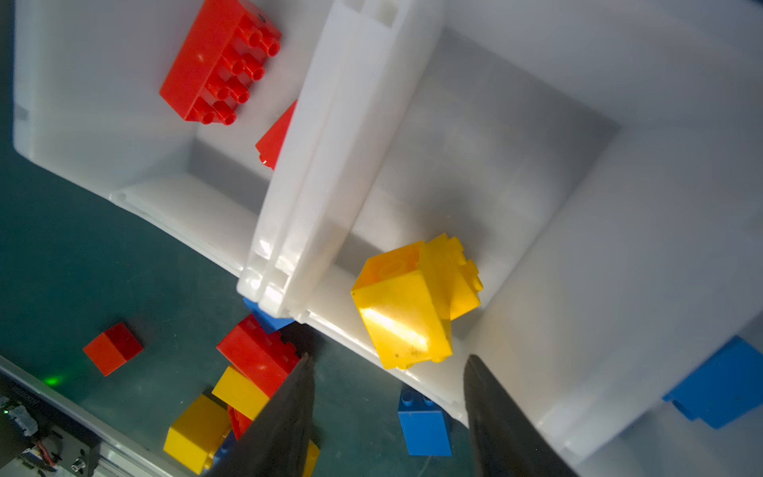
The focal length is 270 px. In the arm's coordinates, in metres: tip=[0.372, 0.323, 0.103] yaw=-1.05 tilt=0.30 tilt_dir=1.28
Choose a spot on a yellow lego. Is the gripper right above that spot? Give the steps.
Yellow lego: pixel (417, 287)
Where the gripper would land: (390, 333)
Error right in the image ≈ 0.012 m
Error up in the image ≈ 0.022 m
Image right, in the arm's axes = (cos(yaw), sin(yaw)) = (cos(-1.05), sin(-1.05)) = (0.498, -0.867)
Image up, in the arm's axes = (-sin(yaw), cos(yaw)) = (0.867, 0.498)
Move = error right · image right + error up · image up = 0.012 · (0.498, -0.867) + 0.022 · (0.867, 0.498) = (0.025, 0.001) m
New position = tip + move = (0.372, 0.323) + (0.025, 0.001) = (0.397, 0.324) m
Length of the move = √(0.025² + 0.001²) = 0.025 m
Lined up (within 0.02 m)? 0.025 ≥ 0.02, so no
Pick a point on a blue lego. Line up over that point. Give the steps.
Blue lego: pixel (425, 421)
Where the gripper would land: (390, 333)
Error right in the image ≈ 0.017 m
Error up in the image ≈ -0.103 m
Image right, in the arm's axes = (cos(yaw), sin(yaw)) = (cos(-1.05), sin(-1.05)) = (0.498, -0.867)
Image up, in the arm's axes = (-sin(yaw), cos(yaw)) = (0.867, 0.498)
Move = error right · image right + error up · image up = 0.017 · (0.498, -0.867) + (-0.103) · (0.867, 0.498) = (-0.081, -0.066) m
New position = tip + move = (0.372, 0.323) + (-0.081, -0.066) = (0.291, 0.257) m
Length of the move = √((-0.081)² + (-0.066)²) = 0.104 m
Lined up before moving (within 0.02 m)? 0.104 ≥ 0.02, so no
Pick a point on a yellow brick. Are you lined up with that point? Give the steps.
Yellow brick: pixel (234, 390)
Where the gripper would land: (390, 333)
Error right in the image ≈ -0.121 m
Error up in the image ≈ -0.087 m
Image right, in the arm's axes = (cos(yaw), sin(yaw)) = (cos(-1.05), sin(-1.05)) = (0.498, -0.867)
Image up, in the arm's axes = (-sin(yaw), cos(yaw)) = (0.867, 0.498)
Move = error right · image right + error up · image up = -0.121 · (0.498, -0.867) + (-0.087) · (0.867, 0.498) = (-0.136, 0.062) m
New position = tip + move = (0.372, 0.323) + (-0.136, 0.062) = (0.236, 0.385) m
Length of the move = √((-0.136)² + 0.062²) = 0.149 m
Lined up (within 0.02 m)? 0.149 ≥ 0.02, so no
